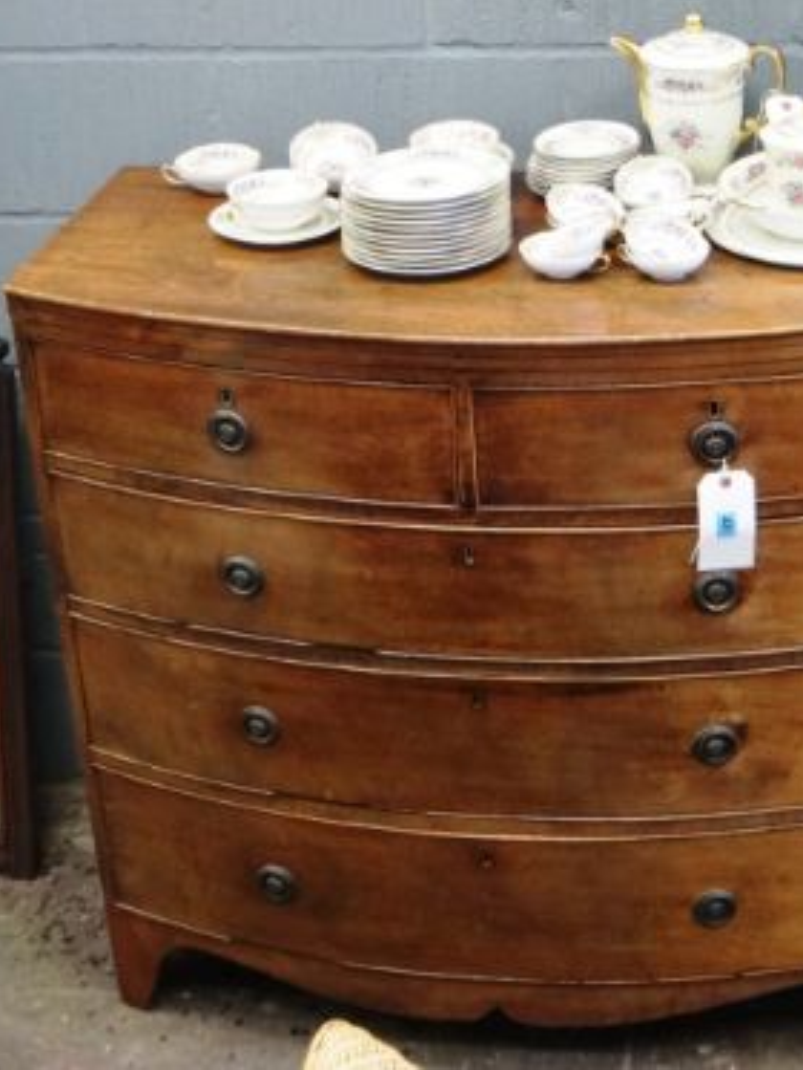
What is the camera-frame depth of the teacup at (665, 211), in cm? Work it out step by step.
Opposite edges: (625, 210), (713, 210)
Real size parallel to the image plane ≈ 10.9 cm
Size in the image = 713 − 625 = 88 px
Focal length ≈ 2020 px
Distance from the camera = focal length × real size ÷ size in the image = 2020 × 10.9 ÷ 88 = 250.2 cm
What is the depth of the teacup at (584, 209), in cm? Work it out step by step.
Opposite edges: (543, 198), (625, 214)
Real size parallel to the image plane ≈ 10.3 cm
Size in the image = √((625 − 543)² + (214 − 198)²) = 84 px
Distance from the camera = focal length × real size ÷ size in the image = 2020 × 10.3 ÷ 84 = 247.7 cm
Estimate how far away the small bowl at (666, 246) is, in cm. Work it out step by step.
Opposite edges: (620, 249), (711, 249)
Real size parallel to the image plane ≈ 10.7 cm
Size in the image = 711 − 620 = 91 px
Distance from the camera = focal length × real size ÷ size in the image = 2020 × 10.7 ÷ 91 = 237.5 cm
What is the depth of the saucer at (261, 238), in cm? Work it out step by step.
Opposite edges: (208, 228), (339, 221)
Real size parallel to the image plane ≈ 16.6 cm
Size in the image = √((339 − 208)² + (228 − 221)²) = 131 px
Distance from the camera = focal length × real size ÷ size in the image = 2020 × 16.6 ÷ 131 = 256.0 cm
